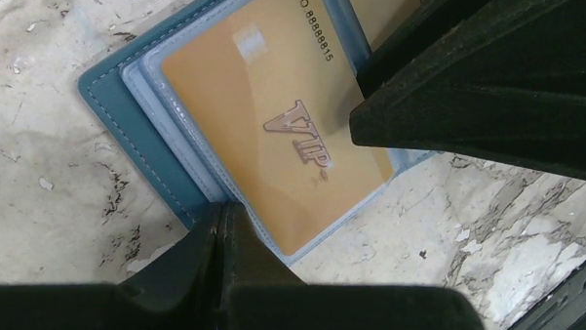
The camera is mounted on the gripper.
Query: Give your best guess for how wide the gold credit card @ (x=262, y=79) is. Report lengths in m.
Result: 0.055 meters, roughly.
